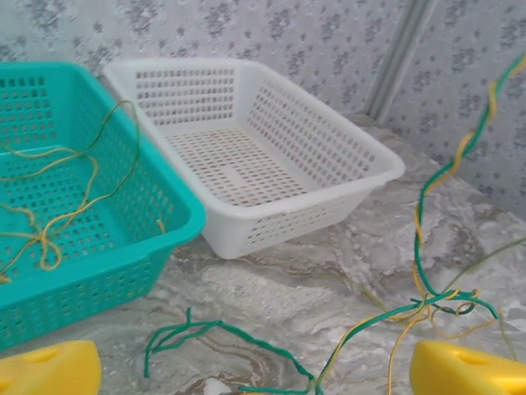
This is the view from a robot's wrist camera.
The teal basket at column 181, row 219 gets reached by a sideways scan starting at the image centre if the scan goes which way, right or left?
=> left
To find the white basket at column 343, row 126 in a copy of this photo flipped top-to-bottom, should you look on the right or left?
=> right
